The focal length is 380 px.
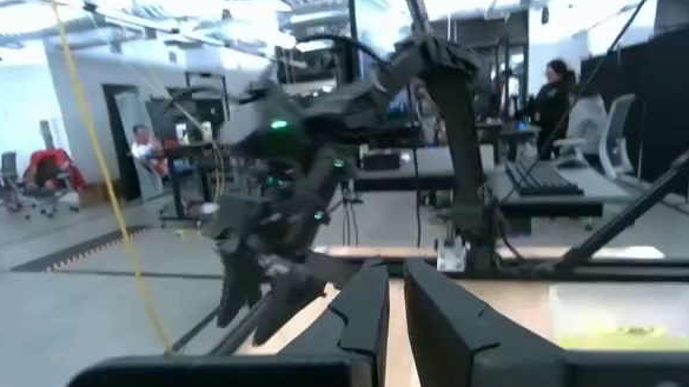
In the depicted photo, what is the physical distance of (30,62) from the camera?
5207mm

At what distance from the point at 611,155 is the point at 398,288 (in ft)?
11.34

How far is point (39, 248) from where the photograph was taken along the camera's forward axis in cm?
404.3

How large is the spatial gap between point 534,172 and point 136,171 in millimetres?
5680

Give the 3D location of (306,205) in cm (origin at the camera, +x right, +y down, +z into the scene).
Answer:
(-3.8, 1.2, 38.8)

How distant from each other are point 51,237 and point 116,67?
7.693 ft

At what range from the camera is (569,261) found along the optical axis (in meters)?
0.66

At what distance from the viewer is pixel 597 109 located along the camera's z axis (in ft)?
10.71

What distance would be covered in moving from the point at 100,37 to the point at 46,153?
5.918 ft

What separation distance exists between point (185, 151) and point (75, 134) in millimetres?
2223

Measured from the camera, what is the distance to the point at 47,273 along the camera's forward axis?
339.3 centimetres

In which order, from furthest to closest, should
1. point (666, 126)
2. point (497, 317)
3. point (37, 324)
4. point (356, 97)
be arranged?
1. point (666, 126)
2. point (37, 324)
3. point (356, 97)
4. point (497, 317)

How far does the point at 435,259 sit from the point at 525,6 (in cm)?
519.2

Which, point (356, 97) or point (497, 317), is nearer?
point (497, 317)

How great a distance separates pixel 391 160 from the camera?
3.805 feet

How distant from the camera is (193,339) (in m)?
2.17

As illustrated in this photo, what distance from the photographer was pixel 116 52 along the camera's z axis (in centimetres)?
518.2

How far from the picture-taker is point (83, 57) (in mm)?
5075

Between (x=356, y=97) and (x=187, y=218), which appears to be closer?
(x=356, y=97)

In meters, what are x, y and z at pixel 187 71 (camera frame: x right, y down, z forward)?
(-2.159, -1.688, 5.351)

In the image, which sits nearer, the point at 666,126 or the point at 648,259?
the point at 648,259

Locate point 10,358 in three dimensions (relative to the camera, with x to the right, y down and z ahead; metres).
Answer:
(-1.860, 0.919, 2.128)

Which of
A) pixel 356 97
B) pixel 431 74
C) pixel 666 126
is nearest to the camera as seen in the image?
pixel 356 97
